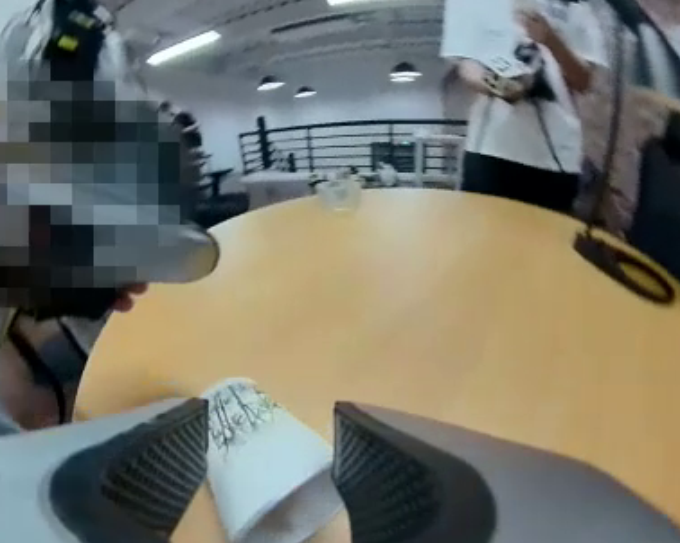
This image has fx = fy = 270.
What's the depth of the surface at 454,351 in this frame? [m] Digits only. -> 0.261
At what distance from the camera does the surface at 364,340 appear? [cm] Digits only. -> 27.1
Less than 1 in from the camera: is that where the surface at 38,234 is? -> no
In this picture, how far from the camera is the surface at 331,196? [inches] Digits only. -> 25.4
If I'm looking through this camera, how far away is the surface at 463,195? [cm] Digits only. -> 77.0
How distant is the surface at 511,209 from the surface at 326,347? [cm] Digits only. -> 65.3
